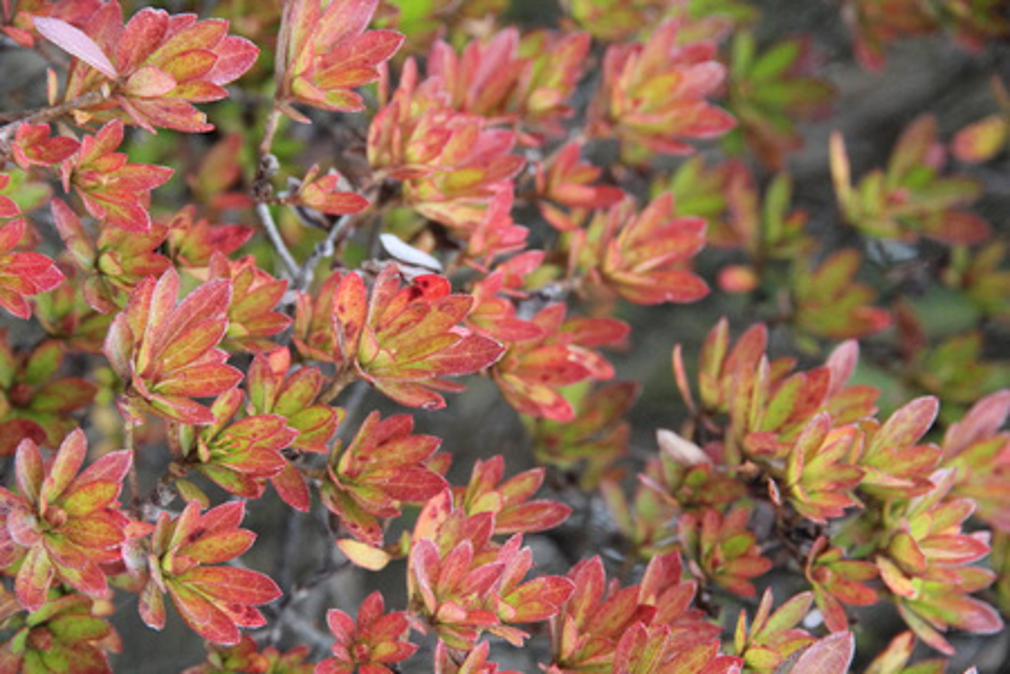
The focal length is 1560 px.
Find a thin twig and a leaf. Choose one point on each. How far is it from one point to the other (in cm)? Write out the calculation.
Thin twig: at (133, 472), depth ~ 36.9 cm
Leaf: at (75, 43), depth ~ 34.1 cm
Offset in the image plane ~ 9.6 cm
Depth offset = 36.9 - 34.1 = 2.8 cm
Straight-line distance = sqrt(offset in the image plane**2 + depth offset**2) = sqrt(9.6**2 + 2.8**2) = 10.0 cm
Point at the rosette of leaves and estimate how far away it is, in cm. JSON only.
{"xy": [393, 335], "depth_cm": 36.0}
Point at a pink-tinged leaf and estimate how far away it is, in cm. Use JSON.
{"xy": [232, 585], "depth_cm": 35.0}
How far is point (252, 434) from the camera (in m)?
0.354
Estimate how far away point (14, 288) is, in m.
0.355
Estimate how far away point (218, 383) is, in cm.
34.7
